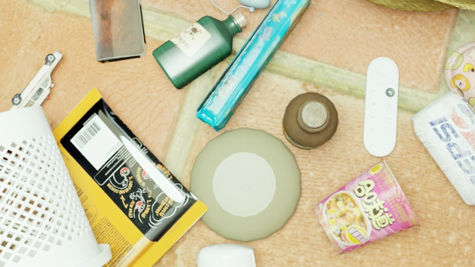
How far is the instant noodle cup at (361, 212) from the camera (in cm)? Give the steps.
Endpoints: (326, 233), (402, 190)
Physical span ≈ 11.2 cm
Span in pixels = √((402 - 326)² + (233 - 190)²) = 87 px
Focal length ≈ 650 px
Depth = focal length × physical span / span in pixels = 650 × 11.2 / 87 = 83.7 cm
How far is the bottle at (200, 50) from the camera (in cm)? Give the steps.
Endpoints: (164, 72), (244, 16)
Physical span ≈ 13.3 cm
Span in pixels = √((244 - 164)² + (72 - 16)²) = 98 px
Depth = focal length × physical span / span in pixels = 650 × 13.3 / 98 = 88.2 cm
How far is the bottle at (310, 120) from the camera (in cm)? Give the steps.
Endpoints: (310, 92), (310, 149)
Physical span ≈ 7.2 cm
Span in pixels = 149 - 92 = 57 px
Depth = focal length × physical span / span in pixels = 650 × 7.2 / 57 = 82.1 cm
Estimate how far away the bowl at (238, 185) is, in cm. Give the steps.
Endpoints: (245, 128), (245, 242)
Physical span ≈ 15.0 cm
Span in pixels = 242 - 128 = 114 px
Depth = focal length × physical span / span in pixels = 650 × 15.0 / 114 = 85.5 cm
